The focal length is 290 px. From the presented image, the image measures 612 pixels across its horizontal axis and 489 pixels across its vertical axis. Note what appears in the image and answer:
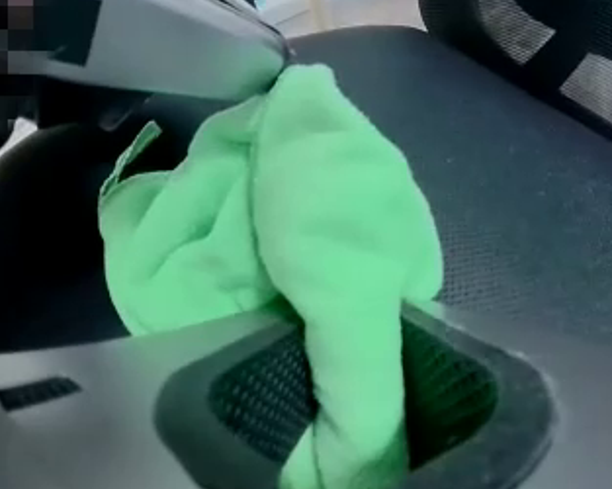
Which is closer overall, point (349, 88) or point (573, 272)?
point (573, 272)

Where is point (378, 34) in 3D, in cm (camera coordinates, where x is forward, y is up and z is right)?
(22.7, 19.8, 6.5)

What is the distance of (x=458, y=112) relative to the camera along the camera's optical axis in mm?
174

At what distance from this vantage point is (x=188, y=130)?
0.162 metres

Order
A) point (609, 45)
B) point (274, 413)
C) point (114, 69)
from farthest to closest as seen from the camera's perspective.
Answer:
point (609, 45) > point (274, 413) > point (114, 69)

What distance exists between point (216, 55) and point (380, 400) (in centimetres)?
11.9

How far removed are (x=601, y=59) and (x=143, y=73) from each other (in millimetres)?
359

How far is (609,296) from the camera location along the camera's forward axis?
3.94 inches

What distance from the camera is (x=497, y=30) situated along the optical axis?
0.211 meters

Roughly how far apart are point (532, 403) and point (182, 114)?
200mm

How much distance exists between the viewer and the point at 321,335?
91 mm

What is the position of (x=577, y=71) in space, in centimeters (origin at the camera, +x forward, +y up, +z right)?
(18.8, 16.1, 27.9)

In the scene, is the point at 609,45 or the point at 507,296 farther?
the point at 609,45

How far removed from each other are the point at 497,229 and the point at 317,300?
0.101 m

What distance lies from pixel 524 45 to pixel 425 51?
0.119 meters

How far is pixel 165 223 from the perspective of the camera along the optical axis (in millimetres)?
128

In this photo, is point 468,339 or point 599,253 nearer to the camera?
point 468,339

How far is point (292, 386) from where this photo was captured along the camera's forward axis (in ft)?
0.315

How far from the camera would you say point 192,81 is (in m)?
0.076

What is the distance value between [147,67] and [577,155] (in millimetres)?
245

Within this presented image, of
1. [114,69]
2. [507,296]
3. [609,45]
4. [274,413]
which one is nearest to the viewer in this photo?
[114,69]

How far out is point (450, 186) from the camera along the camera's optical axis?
0.145 metres

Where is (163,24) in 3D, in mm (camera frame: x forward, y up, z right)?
(59, 52, -39)
